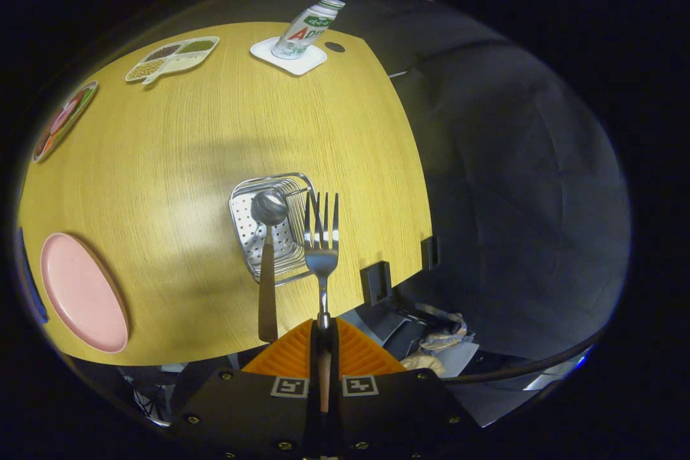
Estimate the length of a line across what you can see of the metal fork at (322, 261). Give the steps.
Physical size ≈ 2.2 cm
Edges: (305, 261), (336, 261)
Size in pixels = 336 - 305 = 31 px
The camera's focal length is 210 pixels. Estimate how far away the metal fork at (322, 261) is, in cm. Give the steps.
Distance = focal length * physical size / size in pixels = 210 * 2.2 / 31 = 14.9 cm
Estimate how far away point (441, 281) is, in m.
0.946
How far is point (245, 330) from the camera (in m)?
0.267
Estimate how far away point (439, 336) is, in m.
0.923
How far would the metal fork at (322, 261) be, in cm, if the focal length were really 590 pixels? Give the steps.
Distance = focal length * physical size / size in pixels = 590 * 2.2 / 31 = 41.9 cm
